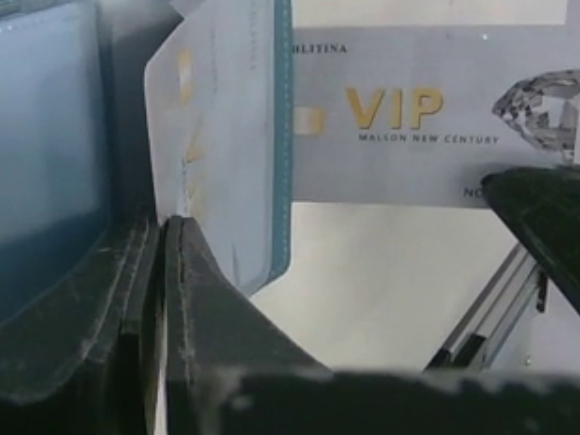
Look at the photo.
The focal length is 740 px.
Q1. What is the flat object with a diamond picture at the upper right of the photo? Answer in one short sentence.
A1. It is a pale grey VIP card.

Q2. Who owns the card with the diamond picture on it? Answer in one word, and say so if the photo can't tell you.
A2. Unknown

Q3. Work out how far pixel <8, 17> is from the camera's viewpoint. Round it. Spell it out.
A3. Twelve centimetres.

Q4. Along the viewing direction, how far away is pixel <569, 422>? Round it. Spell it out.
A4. Four centimetres.

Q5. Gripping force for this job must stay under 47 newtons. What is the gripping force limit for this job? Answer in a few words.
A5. Under 47 newtons

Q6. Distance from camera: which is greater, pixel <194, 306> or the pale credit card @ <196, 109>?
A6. The pale credit card @ <196, 109>.

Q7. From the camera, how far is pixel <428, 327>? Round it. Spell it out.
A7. Forty-three centimetres.

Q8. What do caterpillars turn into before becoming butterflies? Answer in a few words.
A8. A chrysalis, or pupa

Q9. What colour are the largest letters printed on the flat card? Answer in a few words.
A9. Gold or yellow

